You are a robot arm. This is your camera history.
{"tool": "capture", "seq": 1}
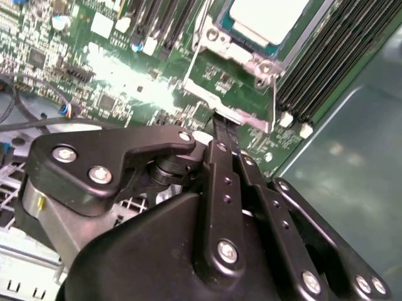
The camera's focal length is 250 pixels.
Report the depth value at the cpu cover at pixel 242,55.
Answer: roughly 180 mm
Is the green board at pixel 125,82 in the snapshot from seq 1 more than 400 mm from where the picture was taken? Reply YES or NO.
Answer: NO
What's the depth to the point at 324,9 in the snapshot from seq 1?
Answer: roughly 170 mm
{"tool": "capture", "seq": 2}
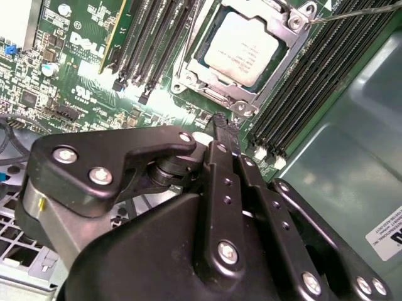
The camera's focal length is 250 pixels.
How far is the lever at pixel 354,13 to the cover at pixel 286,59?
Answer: roughly 55 mm
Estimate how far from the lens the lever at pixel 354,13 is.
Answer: roughly 134 mm
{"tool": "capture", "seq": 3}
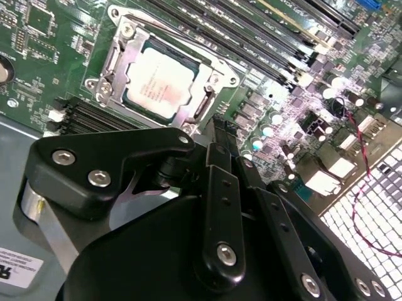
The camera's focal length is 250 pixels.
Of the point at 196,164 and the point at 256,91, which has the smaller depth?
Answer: the point at 196,164
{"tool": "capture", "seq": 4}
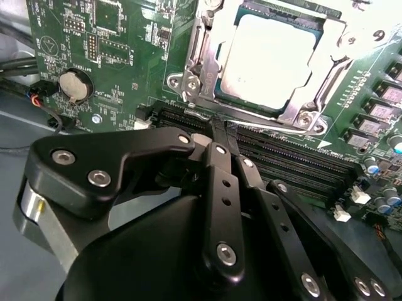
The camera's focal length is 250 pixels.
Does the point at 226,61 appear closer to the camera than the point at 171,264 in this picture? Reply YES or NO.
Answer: NO
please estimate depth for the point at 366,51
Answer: roughly 124 mm
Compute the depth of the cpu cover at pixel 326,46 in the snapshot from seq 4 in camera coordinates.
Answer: roughly 121 mm
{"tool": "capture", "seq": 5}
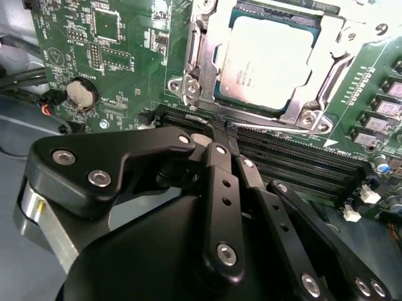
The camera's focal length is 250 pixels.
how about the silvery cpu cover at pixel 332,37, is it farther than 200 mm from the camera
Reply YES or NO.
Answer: NO
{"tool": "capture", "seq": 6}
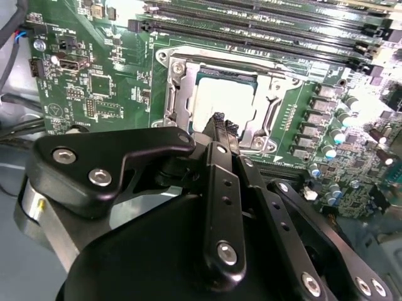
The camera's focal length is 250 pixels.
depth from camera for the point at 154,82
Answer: roughly 183 mm
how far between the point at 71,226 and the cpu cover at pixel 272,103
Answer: roughly 151 mm
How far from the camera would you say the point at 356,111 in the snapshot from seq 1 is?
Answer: roughly 181 mm
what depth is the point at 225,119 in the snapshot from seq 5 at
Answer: roughly 159 mm
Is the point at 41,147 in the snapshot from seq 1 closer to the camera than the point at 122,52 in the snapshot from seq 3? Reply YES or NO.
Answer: YES
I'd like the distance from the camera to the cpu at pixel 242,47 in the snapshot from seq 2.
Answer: roughly 176 mm
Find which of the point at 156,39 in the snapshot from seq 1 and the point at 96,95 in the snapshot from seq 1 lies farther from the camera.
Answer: the point at 96,95 in the snapshot from seq 1
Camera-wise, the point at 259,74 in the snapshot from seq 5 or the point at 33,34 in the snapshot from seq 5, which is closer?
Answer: the point at 259,74 in the snapshot from seq 5
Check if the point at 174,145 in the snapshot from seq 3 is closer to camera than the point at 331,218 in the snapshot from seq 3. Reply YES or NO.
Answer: YES
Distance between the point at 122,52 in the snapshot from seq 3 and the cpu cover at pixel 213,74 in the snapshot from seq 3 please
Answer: roughly 66 mm
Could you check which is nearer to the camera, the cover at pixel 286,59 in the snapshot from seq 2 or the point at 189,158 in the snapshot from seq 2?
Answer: the point at 189,158 in the snapshot from seq 2
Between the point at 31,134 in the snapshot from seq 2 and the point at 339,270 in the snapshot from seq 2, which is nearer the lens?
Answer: the point at 339,270 in the snapshot from seq 2
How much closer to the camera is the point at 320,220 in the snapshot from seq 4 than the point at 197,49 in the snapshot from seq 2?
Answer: 76 mm
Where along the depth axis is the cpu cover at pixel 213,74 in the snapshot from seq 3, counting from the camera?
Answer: roughly 181 mm
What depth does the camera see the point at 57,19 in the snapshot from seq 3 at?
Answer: roughly 170 mm
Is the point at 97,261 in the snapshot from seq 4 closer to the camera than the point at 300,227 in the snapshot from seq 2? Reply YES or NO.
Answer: YES
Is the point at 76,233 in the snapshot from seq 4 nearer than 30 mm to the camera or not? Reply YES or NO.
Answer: NO
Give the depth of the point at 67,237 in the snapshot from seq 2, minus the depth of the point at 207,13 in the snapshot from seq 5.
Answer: -59 mm
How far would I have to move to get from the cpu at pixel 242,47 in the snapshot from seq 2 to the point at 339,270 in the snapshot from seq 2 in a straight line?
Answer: roughly 147 mm
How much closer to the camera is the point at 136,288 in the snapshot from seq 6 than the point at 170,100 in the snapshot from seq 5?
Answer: 111 mm
